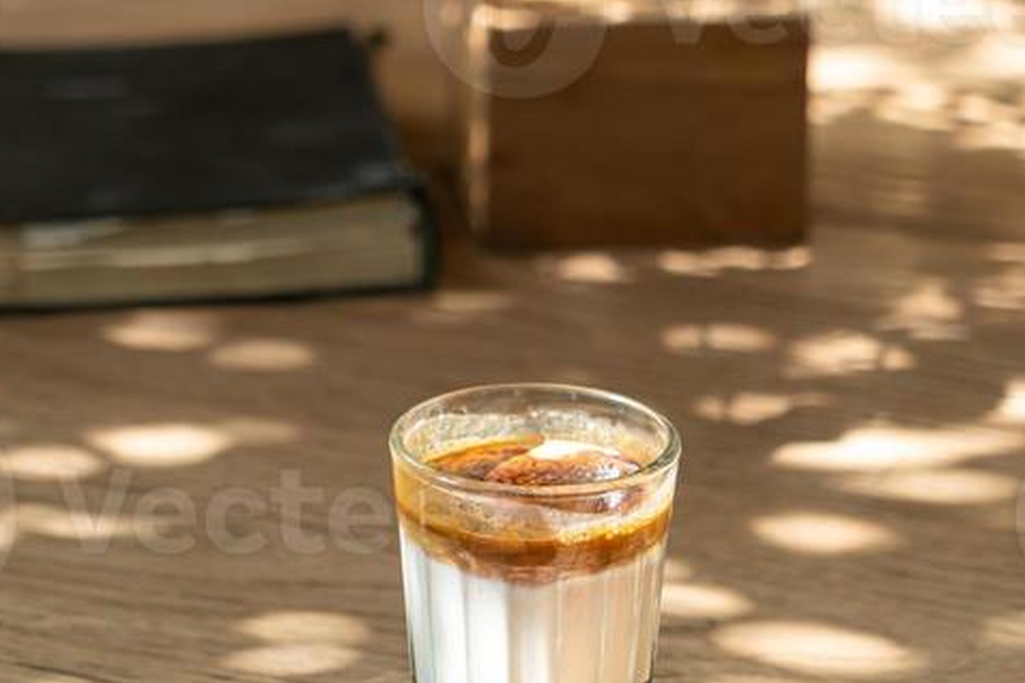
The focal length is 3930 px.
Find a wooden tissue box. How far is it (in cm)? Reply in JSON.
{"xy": [632, 117], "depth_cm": 139.4}
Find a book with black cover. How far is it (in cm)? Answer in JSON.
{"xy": [170, 175], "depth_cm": 139.4}
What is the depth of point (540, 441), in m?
1.079
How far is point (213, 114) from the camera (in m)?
1.455
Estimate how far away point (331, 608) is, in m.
1.154
